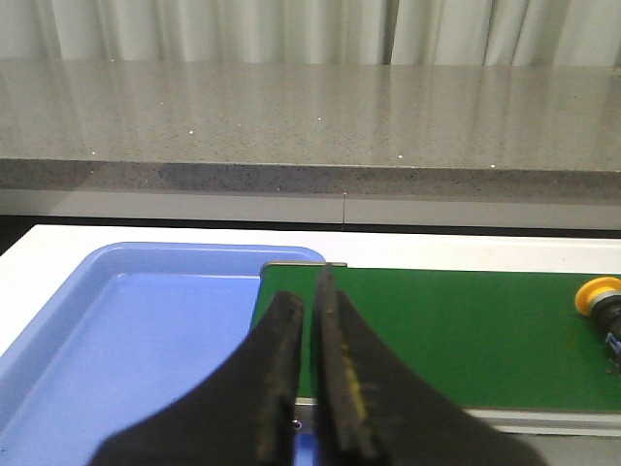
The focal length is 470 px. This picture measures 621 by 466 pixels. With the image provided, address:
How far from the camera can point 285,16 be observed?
3.580 feet

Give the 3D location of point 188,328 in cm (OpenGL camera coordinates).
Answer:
(-11.8, -11.3, -45.9)

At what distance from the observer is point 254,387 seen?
0.237 ft

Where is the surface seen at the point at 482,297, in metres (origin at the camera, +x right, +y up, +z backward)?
(0.142, -0.071, -0.397)

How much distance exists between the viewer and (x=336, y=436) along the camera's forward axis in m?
0.07

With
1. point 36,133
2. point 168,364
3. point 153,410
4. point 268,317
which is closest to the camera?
point 268,317

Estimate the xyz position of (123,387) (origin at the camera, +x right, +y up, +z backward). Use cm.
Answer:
(-15.5, -14.6, -39.7)

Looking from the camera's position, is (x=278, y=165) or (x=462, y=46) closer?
(x=278, y=165)

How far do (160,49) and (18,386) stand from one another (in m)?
0.92

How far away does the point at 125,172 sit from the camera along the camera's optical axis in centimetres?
60.4

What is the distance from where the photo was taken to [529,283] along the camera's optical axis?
0.41 m

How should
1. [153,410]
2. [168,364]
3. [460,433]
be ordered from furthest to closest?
1. [168,364]
2. [153,410]
3. [460,433]

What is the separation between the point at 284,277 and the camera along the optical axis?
0.42 m

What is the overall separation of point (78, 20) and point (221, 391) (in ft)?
4.06

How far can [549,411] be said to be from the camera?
0.987 feet

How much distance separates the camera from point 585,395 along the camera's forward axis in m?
0.31

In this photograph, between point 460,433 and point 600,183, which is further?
point 600,183

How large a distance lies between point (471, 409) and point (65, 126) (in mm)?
667

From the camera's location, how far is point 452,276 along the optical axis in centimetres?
42.3

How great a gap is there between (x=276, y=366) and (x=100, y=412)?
1.185 feet

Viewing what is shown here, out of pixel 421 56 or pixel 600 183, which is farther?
pixel 421 56

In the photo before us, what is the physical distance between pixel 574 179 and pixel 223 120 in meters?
0.49

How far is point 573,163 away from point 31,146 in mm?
698
